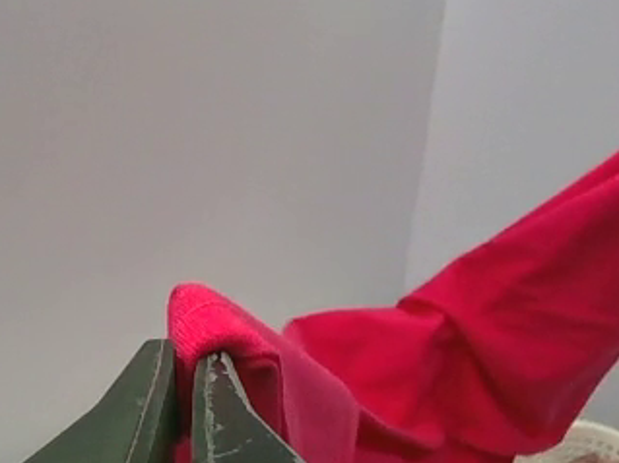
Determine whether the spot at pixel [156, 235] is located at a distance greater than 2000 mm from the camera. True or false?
false

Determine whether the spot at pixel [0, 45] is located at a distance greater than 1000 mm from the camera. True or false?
false

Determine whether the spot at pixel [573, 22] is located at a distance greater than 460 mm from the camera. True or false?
true

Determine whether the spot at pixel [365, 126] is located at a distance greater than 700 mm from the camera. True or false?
true

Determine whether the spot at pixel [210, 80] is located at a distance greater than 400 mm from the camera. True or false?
true

